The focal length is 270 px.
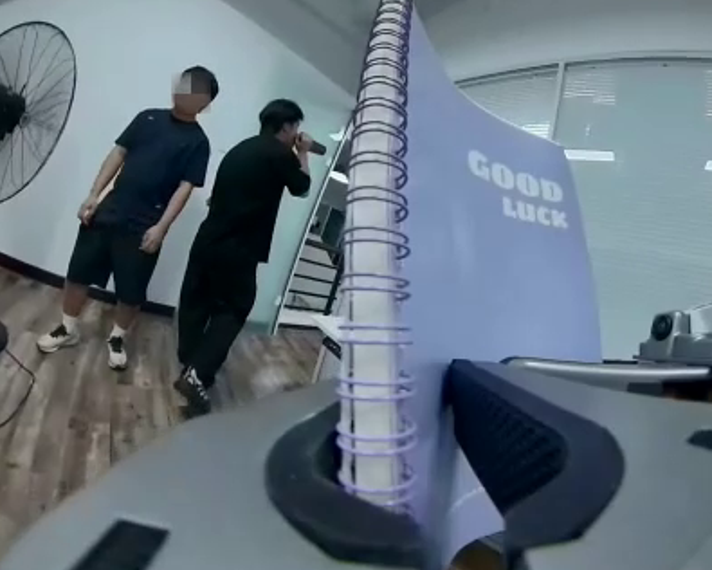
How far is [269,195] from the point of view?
1.335 meters

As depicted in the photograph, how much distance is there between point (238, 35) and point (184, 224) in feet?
5.092

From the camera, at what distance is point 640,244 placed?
2.005 feet

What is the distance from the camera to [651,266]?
0.582 meters

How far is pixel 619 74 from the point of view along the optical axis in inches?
24.00

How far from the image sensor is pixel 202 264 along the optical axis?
1.364m

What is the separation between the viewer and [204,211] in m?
1.962

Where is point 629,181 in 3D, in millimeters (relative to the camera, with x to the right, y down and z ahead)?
(1009, -346, 634)

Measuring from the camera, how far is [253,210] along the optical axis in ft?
4.315

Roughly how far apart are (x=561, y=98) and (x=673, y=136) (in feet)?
1.872

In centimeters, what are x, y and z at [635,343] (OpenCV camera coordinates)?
(88.7, 25.7, 61.7)

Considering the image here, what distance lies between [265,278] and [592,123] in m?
2.503

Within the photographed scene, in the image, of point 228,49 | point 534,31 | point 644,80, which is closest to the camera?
point 644,80

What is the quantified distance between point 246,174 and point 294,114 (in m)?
0.416

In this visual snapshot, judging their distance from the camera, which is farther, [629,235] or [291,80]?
[291,80]

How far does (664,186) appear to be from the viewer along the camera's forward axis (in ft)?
1.737

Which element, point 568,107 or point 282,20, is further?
point 282,20
